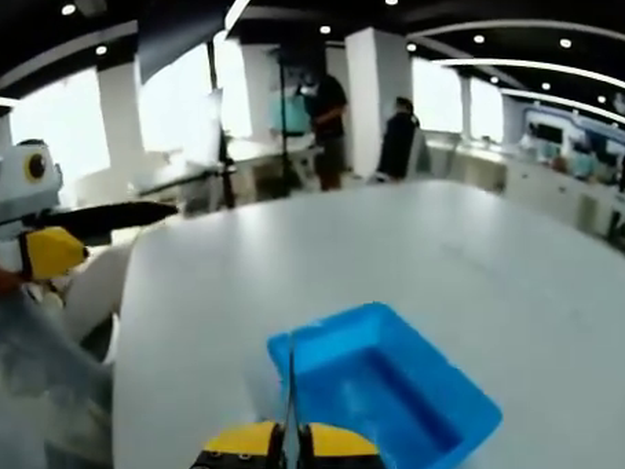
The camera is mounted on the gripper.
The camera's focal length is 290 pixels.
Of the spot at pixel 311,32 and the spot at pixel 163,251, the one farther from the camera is the spot at pixel 311,32.
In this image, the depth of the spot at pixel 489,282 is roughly 15.8 inches.
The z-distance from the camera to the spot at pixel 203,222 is 27.6 inches.
